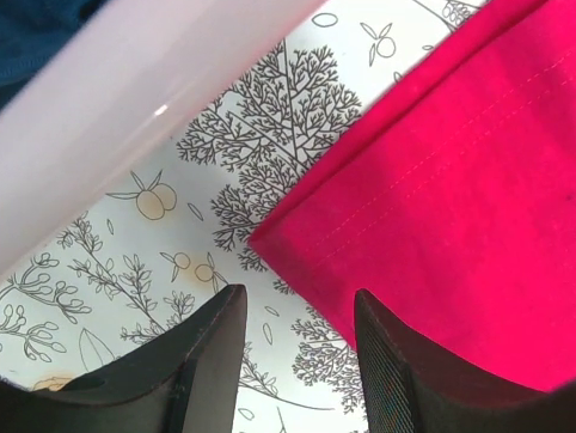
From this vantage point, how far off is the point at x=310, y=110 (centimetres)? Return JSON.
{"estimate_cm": 15.0}
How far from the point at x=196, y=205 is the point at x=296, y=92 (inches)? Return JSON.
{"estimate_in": 2.0}
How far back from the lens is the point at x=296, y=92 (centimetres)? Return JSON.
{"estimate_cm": 14.9}
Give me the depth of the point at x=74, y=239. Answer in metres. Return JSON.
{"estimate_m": 0.172}
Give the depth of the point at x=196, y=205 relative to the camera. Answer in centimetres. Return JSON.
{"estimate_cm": 16.3}
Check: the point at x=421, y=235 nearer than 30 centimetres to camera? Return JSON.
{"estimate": true}
